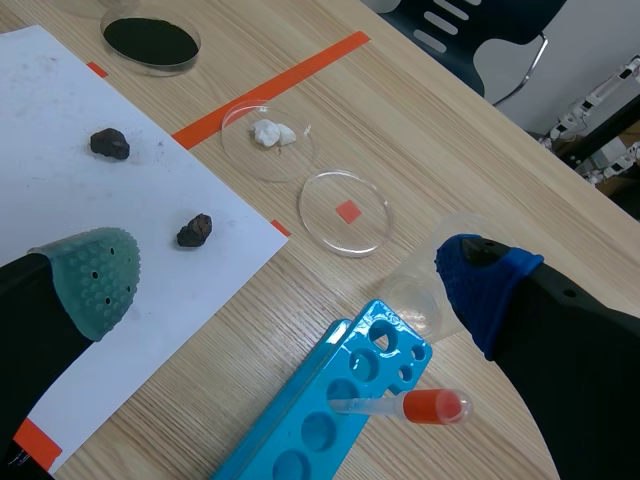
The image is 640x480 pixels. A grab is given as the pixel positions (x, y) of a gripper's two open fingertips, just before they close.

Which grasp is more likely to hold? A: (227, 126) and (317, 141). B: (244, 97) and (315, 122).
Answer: A

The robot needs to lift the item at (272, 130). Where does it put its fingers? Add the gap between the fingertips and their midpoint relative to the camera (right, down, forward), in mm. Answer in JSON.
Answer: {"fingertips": [[228, 129], [315, 145]], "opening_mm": 84, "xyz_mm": [-50, -94, 370]}

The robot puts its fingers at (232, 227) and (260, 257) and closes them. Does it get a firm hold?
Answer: No

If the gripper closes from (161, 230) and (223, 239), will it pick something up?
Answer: Yes

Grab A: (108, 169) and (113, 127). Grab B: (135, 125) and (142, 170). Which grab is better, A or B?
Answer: A

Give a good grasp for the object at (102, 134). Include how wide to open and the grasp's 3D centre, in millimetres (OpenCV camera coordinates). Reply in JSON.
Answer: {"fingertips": [[111, 170], [115, 126]], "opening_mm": 45, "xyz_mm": [-168, -71, 306]}

